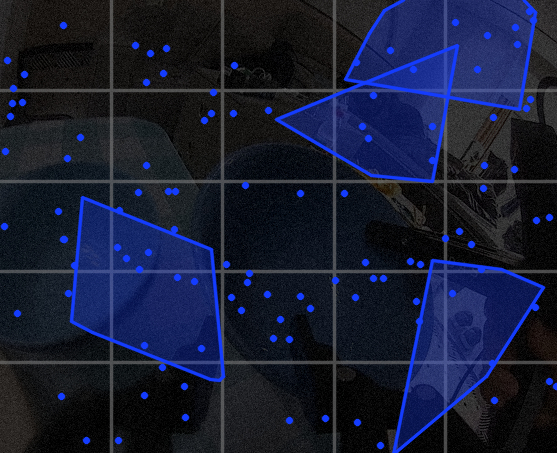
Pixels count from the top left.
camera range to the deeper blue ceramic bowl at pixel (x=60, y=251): 0.191 metres
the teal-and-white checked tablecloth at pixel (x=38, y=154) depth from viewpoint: 0.297 metres
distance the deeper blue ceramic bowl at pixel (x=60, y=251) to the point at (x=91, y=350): 0.097 metres
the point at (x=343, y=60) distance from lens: 2.274 metres
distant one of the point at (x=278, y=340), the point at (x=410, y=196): the point at (x=410, y=196)
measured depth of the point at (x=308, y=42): 1.934 metres
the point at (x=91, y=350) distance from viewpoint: 0.171 metres
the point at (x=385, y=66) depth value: 2.716 metres
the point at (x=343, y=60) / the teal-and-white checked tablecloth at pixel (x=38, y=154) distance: 2.712 metres
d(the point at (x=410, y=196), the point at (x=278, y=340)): 1.504 metres
